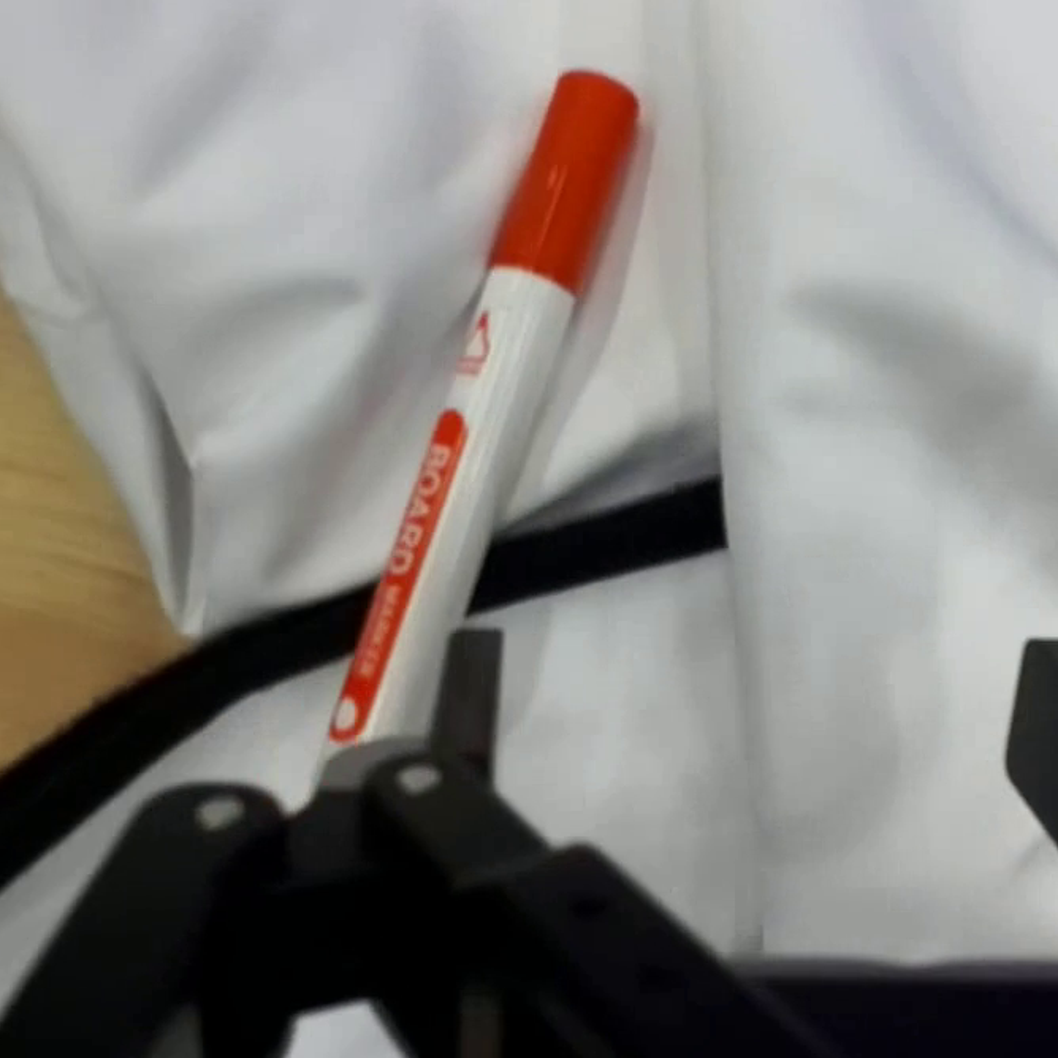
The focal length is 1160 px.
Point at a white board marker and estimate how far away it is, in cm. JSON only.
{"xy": [461, 460], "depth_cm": 20.5}
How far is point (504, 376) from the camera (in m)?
0.21
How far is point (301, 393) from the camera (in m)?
0.20
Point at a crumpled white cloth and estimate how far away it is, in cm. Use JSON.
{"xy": [889, 396], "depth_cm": 19.4}
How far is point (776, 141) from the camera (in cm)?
19.3
